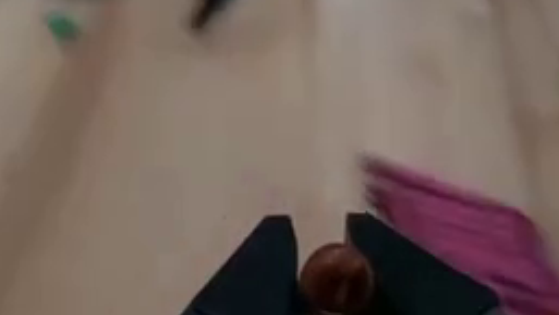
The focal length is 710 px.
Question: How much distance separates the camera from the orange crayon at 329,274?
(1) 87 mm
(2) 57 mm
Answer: (1)

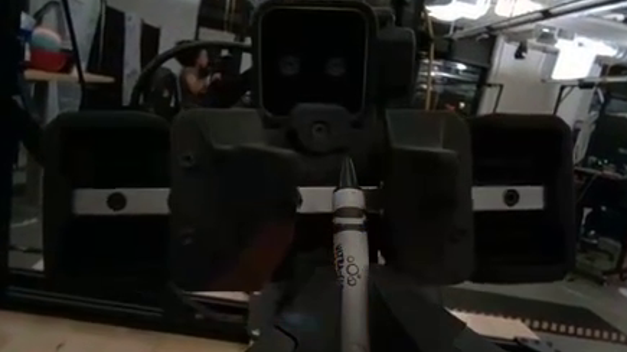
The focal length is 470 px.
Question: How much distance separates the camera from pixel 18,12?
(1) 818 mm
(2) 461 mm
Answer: (2)

